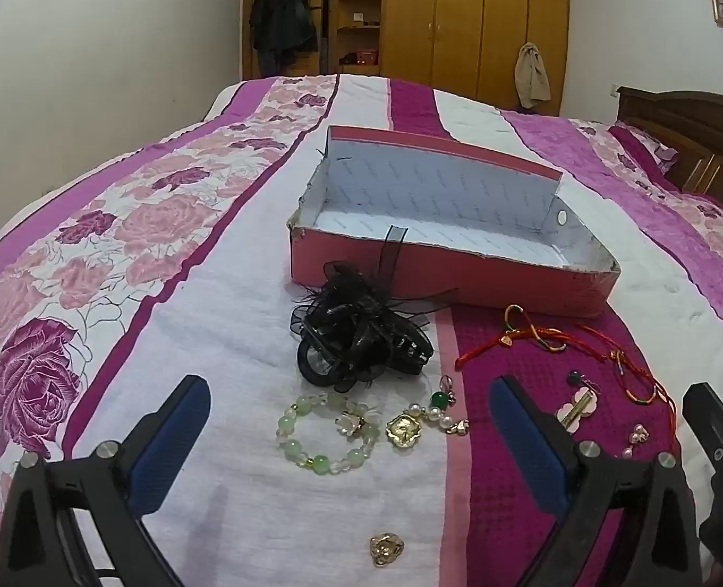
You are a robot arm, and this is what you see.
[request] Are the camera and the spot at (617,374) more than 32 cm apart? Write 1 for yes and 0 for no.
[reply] 0
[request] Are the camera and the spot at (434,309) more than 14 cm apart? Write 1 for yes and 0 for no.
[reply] 1
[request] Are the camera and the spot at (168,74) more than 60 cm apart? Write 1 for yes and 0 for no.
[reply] 1
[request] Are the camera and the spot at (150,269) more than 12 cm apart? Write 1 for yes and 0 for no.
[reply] 1
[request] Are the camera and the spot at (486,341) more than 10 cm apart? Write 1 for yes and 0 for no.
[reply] 1
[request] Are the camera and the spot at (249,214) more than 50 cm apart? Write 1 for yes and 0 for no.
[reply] 0
